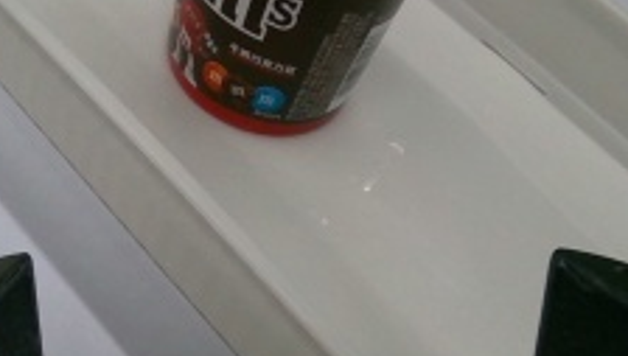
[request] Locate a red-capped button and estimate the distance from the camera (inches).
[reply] No red-capped button in view, so I can't say.
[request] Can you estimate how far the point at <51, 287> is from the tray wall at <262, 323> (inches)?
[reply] Close to 2.2 inches.
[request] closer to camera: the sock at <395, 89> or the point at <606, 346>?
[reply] I can't see the sock here.
